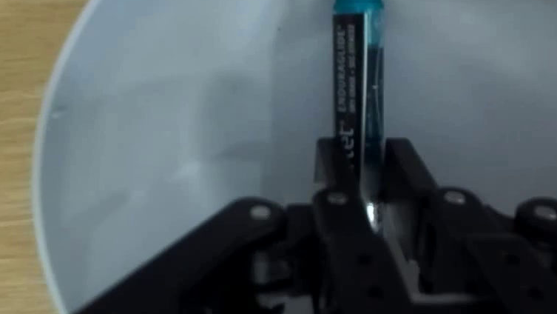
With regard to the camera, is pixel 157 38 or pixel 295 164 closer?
pixel 157 38

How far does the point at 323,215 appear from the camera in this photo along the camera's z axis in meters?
0.12

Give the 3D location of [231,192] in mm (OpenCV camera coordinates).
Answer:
(-17, 12, 195)

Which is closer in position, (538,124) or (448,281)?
(448,281)

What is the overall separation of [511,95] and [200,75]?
0.10 metres

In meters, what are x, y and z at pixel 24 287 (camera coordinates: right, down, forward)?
(-0.100, 0.051, 0.216)

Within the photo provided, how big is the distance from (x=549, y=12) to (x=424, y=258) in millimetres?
81

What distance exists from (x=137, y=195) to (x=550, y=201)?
0.357ft

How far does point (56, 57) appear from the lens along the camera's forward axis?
7.41 inches

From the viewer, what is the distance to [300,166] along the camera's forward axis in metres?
0.19

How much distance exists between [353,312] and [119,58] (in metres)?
0.08

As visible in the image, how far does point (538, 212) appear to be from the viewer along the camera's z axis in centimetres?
12.2

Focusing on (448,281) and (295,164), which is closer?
(448,281)

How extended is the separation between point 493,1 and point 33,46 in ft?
0.51

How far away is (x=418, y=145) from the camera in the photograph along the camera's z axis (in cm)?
19.0

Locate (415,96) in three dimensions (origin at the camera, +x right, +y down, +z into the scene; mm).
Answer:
(47, -21, 186)

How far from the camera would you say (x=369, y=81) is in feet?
0.53

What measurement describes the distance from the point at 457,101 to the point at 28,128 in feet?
0.50

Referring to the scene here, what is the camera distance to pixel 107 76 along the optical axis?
132 mm

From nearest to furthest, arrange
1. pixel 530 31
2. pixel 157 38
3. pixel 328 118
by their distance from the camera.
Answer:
pixel 157 38
pixel 530 31
pixel 328 118

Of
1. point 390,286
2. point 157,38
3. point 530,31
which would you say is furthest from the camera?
point 530,31

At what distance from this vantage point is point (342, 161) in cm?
15.1

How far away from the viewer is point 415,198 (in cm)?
13.6
